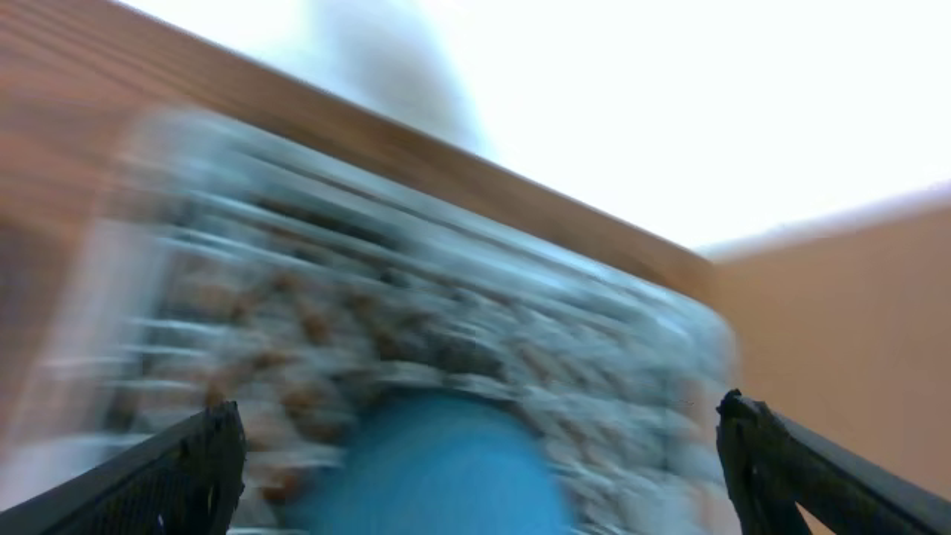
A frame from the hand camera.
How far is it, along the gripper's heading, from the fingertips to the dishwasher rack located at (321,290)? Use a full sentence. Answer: The forward offset of the dishwasher rack located at (321,290) from the gripper's fingertips along the approach axis is 0.241 m.
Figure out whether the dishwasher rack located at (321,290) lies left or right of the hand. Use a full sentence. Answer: Compared with the jaws, the dishwasher rack located at (321,290) is off to the left.
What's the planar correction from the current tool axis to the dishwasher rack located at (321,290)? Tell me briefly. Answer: Go 0.111 m to the left and 0.093 m down.
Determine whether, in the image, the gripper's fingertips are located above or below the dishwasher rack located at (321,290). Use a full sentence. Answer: The gripper's fingertips appear below the dishwasher rack located at (321,290) in the image.
